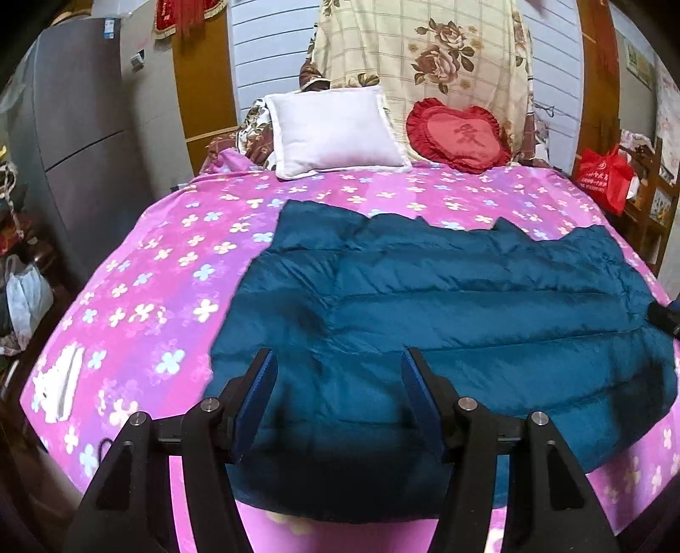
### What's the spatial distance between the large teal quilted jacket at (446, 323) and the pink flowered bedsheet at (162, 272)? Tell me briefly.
Around 0.448 meters.

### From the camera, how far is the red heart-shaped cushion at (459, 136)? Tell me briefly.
Roughly 0.815 meters.

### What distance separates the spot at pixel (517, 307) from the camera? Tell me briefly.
0.169 meters.

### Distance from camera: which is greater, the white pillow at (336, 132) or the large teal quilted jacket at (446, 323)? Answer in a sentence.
The white pillow is farther.

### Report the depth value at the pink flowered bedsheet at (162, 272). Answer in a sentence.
It's roughly 0.387 meters from the lens.

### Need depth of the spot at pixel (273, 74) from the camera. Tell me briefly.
Roughly 0.863 meters from the viewpoint.

